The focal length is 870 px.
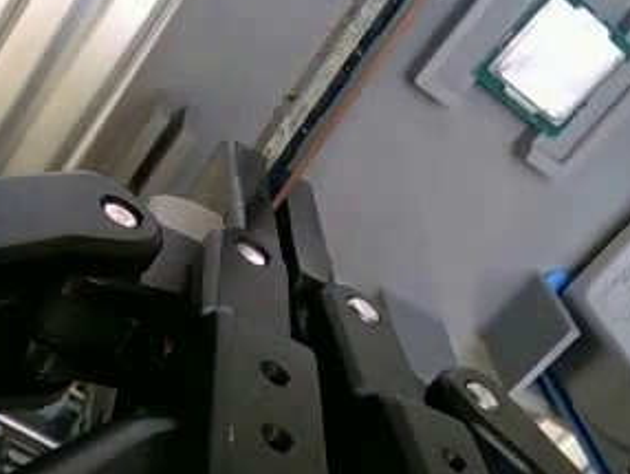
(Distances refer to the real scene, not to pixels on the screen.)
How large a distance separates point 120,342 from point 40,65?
0.197 m

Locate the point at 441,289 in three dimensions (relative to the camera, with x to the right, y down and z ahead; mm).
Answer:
(46, 20, 330)

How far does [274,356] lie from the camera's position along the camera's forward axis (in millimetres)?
96

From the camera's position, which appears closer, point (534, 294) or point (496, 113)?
point (496, 113)

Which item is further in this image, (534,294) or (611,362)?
(534,294)

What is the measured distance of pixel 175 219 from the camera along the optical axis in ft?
0.427

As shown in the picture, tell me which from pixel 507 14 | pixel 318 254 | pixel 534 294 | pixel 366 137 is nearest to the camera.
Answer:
pixel 318 254

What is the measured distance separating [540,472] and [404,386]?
1.9 cm

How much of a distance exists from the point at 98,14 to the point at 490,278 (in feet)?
0.553

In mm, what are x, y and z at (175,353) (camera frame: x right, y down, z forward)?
(-17, 14, 104)

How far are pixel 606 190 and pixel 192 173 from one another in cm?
14.5

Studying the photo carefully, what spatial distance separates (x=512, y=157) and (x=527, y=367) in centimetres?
7.2

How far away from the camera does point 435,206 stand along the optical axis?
0.313 meters

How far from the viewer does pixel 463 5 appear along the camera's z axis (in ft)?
0.909

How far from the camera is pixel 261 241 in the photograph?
12.6cm

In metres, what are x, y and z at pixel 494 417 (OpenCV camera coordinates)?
(0.023, 0.023, 0.116)

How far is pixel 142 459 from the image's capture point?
0.080m

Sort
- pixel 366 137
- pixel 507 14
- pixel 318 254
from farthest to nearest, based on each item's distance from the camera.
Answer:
pixel 366 137, pixel 507 14, pixel 318 254

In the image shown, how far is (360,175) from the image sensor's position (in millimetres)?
305

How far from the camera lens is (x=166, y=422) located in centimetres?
8.7

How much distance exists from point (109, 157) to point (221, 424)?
227mm

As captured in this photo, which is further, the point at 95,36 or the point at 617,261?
the point at 617,261

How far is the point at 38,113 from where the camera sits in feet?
0.948
